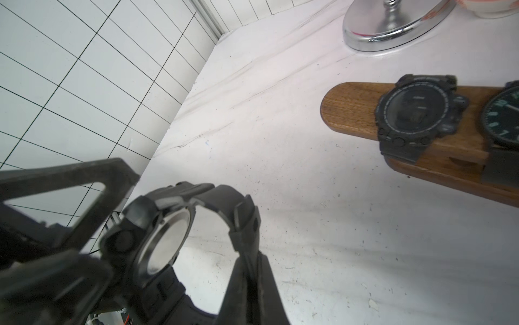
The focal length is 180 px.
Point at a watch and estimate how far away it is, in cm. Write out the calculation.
Position in the image: (419, 112)
Endpoints: (395, 84), (435, 137)
Apparent span = √((435 - 395)² + (137 - 84)²) = 66 px
True span ≈ 5.0 cm
Depth = focal length · true span / apparent span = 180 · 5.0 / 66 = 13.6 cm
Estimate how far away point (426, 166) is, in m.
0.186
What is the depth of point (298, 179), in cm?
28.1
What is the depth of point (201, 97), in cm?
58.3
